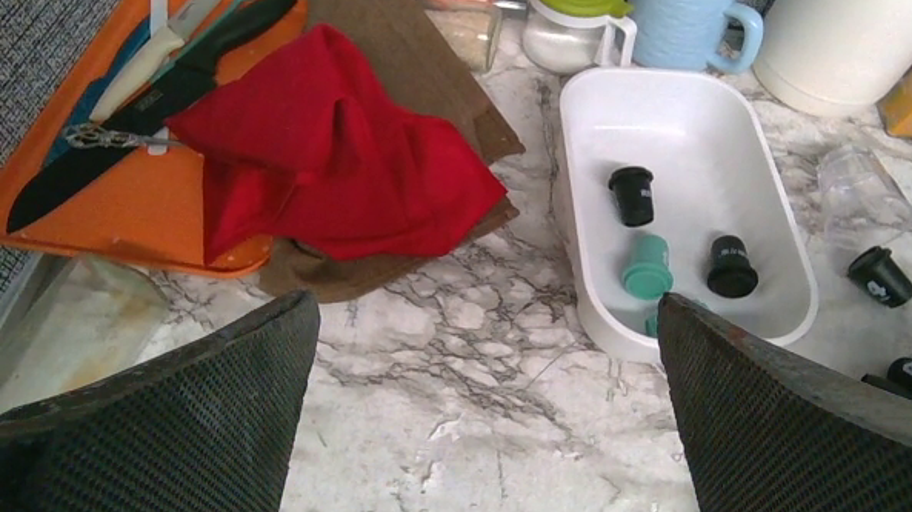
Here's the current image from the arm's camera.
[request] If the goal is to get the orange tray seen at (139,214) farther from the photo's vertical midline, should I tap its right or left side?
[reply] right
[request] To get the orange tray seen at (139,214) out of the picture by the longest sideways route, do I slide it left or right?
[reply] right
